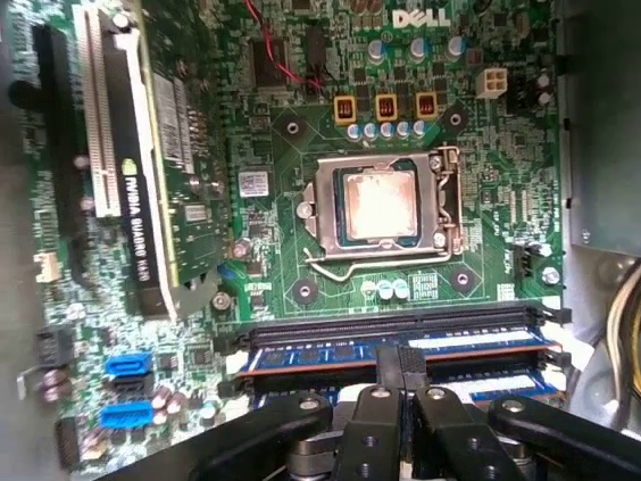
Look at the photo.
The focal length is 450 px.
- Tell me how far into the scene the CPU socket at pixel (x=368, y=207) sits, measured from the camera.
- Its depth is about 0.20 meters.
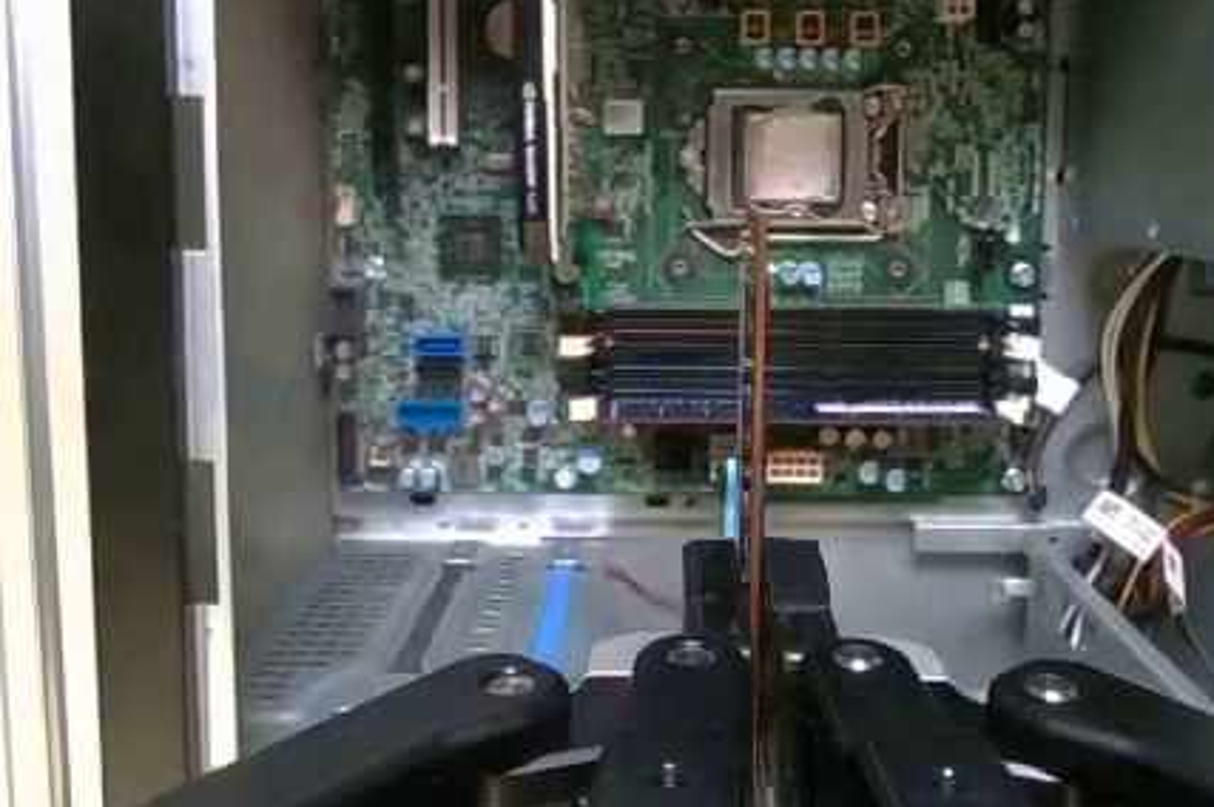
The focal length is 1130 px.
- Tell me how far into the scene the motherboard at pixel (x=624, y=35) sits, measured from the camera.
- Its depth is about 0.38 meters.
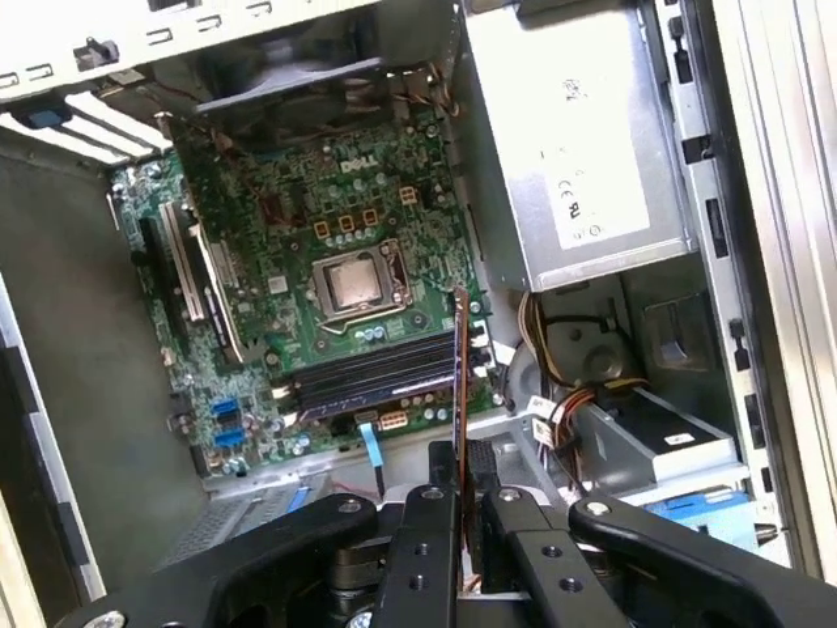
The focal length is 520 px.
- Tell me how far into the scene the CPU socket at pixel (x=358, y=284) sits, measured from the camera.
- Its depth is about 0.38 meters.
